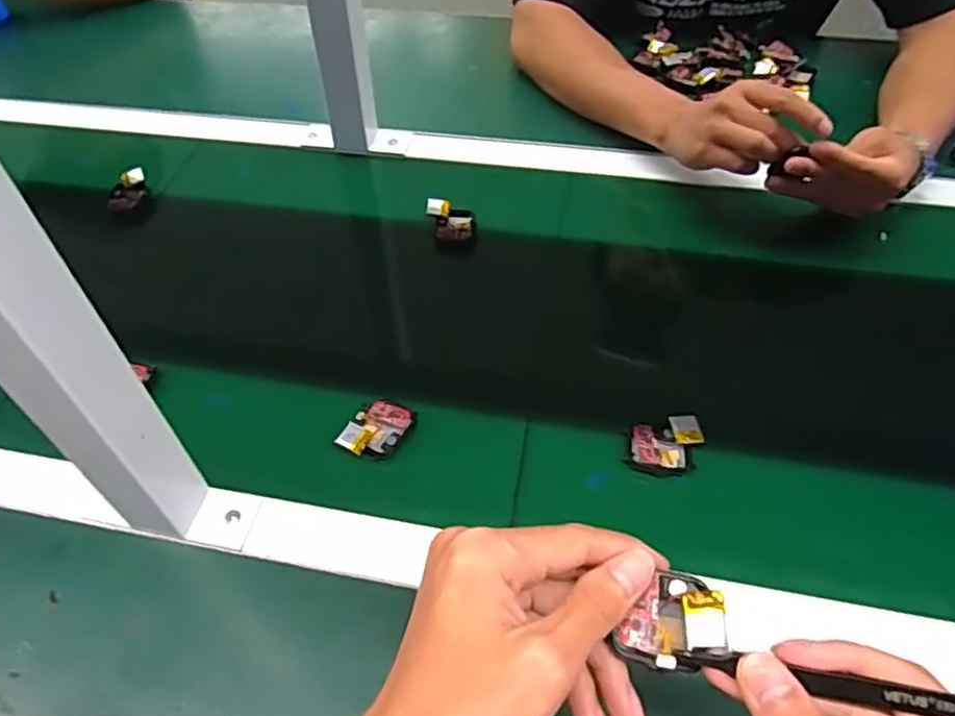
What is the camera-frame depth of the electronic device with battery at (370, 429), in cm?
49.7
